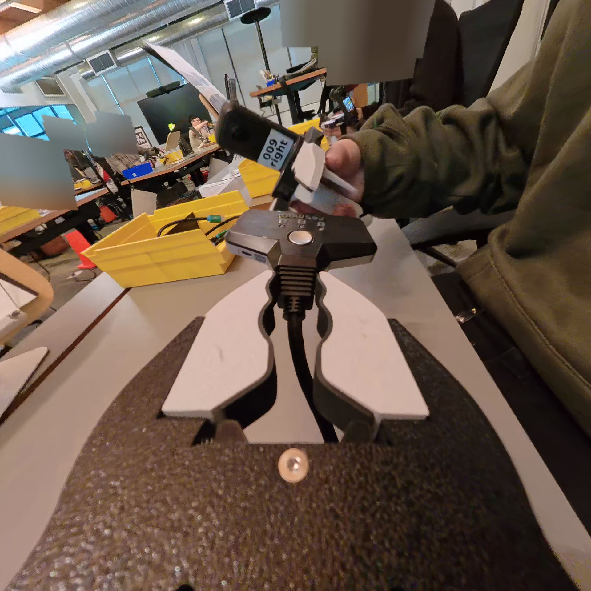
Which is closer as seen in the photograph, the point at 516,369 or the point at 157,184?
the point at 516,369

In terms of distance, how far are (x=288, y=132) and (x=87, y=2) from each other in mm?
6636

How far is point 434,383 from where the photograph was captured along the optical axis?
70 mm

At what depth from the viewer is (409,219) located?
106.0 cm

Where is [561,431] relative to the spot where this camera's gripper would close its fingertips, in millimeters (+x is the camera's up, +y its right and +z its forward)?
(-119, 213, 55)

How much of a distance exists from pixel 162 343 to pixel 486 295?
436 mm

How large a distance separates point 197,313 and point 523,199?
454mm

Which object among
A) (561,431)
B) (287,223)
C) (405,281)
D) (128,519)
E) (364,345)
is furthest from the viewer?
(405,281)

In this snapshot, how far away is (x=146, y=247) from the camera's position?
1.530ft

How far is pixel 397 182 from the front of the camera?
12.06 inches

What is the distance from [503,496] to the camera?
0.05 metres

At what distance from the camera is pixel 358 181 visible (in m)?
0.30

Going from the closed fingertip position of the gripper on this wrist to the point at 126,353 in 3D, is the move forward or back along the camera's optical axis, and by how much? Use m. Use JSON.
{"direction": "forward", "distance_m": 0.237}

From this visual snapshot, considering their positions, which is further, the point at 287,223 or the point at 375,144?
the point at 375,144

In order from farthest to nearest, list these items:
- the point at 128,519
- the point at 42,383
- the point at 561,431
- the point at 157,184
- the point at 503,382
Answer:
1. the point at 157,184
2. the point at 42,383
3. the point at 503,382
4. the point at 561,431
5. the point at 128,519

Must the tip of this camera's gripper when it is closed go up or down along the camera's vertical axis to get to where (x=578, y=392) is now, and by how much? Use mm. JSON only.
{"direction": "down", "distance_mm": 83}

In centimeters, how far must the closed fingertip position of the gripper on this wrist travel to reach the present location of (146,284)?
51.8

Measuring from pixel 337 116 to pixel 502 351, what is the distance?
1337mm

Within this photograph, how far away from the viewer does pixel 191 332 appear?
3.39 inches

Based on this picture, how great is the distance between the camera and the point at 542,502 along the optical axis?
15.4 centimetres

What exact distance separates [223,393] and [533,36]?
13.794 ft

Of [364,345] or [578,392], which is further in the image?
[578,392]

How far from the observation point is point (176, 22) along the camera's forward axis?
4.91 metres

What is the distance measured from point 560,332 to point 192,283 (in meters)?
0.52

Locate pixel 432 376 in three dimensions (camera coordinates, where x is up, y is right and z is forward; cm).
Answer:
(-2.4, 4.0, 7.2)

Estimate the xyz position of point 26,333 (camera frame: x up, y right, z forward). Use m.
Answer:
(-0.310, -2.175, 2.004)

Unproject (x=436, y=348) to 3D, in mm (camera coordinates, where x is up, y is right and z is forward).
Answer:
(-54, 144, 253)
